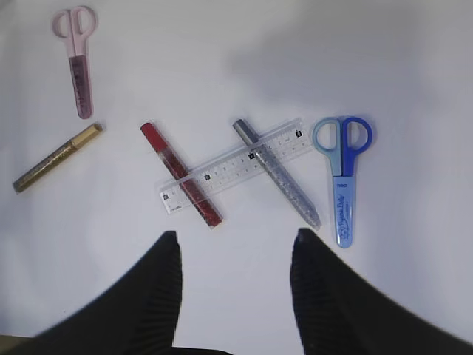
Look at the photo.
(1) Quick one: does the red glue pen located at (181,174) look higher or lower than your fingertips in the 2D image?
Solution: higher
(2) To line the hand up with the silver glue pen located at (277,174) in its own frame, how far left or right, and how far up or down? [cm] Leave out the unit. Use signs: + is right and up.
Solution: (+5, -8)
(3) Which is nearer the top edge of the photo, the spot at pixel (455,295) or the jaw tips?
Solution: the jaw tips
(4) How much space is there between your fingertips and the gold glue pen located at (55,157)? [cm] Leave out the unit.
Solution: 36
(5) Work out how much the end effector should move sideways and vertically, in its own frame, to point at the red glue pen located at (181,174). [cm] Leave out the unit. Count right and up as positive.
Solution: (-5, -9)
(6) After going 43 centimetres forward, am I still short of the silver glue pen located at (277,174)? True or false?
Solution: false
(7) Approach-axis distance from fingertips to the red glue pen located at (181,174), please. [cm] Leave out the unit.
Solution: 24
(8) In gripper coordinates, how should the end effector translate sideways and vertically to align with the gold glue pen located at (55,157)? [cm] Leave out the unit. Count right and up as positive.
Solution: (-20, -9)
